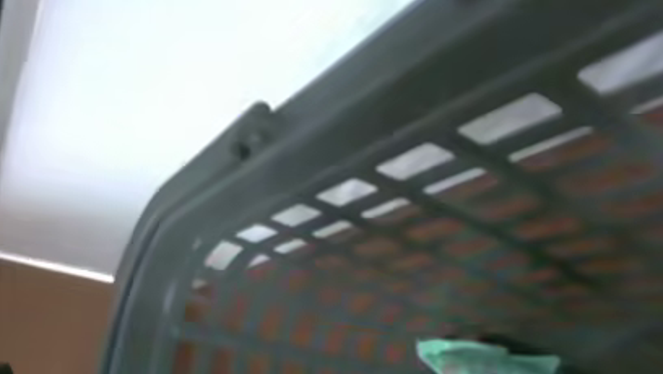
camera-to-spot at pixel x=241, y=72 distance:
36.3 centimetres.
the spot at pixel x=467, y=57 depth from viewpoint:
12.9 centimetres.
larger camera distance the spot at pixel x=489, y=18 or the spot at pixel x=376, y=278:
The spot at pixel x=376, y=278.
